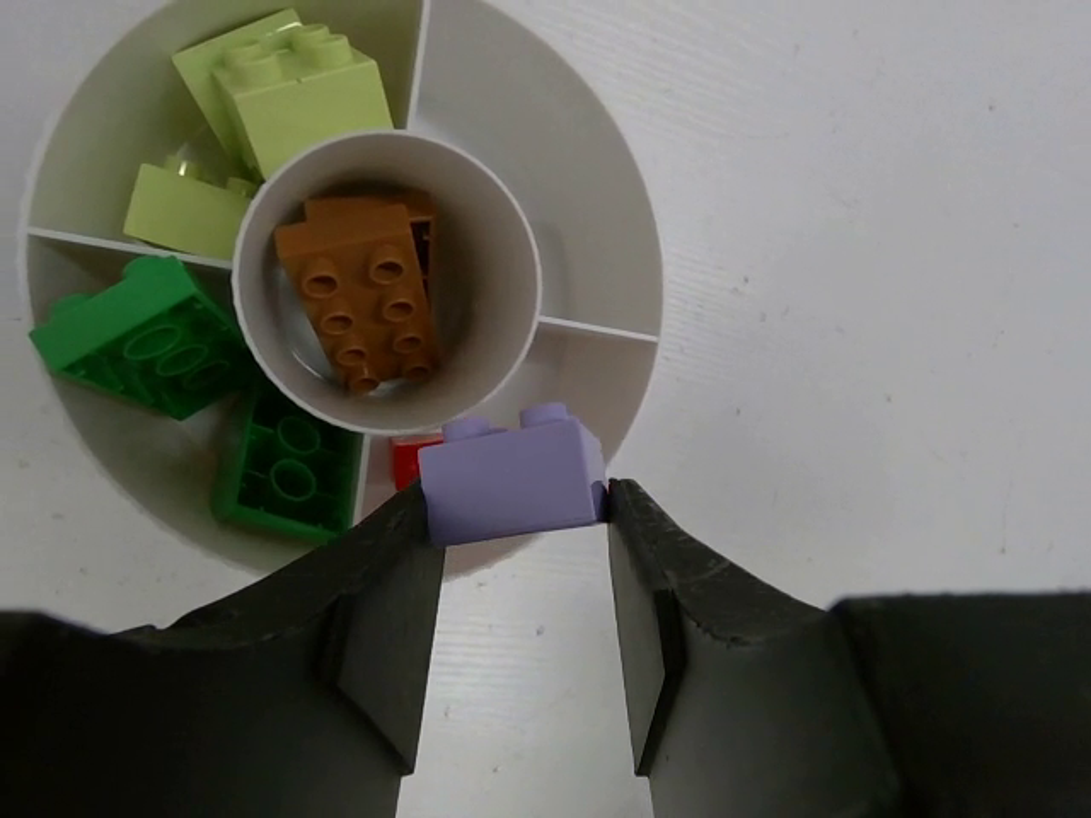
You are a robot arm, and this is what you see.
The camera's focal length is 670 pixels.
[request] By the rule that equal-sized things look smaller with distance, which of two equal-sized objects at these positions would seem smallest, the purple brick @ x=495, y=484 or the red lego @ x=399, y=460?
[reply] the red lego
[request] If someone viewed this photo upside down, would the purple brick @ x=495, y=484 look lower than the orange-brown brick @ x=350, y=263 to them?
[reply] no
